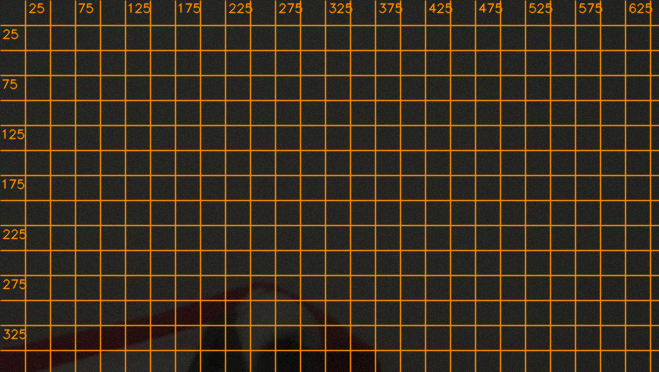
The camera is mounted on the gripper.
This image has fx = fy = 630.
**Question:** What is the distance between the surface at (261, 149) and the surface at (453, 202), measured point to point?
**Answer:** Estimated: 120 millimetres.

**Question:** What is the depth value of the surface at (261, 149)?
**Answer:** Its depth is about 397 millimetres.

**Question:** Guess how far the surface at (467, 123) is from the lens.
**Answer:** Roughly 369 millimetres from the viewpoint.

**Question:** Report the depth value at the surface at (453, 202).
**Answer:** About 371 millimetres from the camera.

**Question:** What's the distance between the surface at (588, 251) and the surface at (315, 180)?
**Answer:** Somewhere around 158 millimetres.

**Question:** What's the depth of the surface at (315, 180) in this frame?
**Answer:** 389 millimetres from the camera.

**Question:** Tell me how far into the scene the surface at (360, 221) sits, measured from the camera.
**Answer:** Its depth is about 384 millimetres.

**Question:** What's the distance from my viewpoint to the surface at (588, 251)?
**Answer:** I'd estimate 350 millimetres.

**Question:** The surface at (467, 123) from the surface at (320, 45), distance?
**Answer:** Somewhere around 96 millimetres.

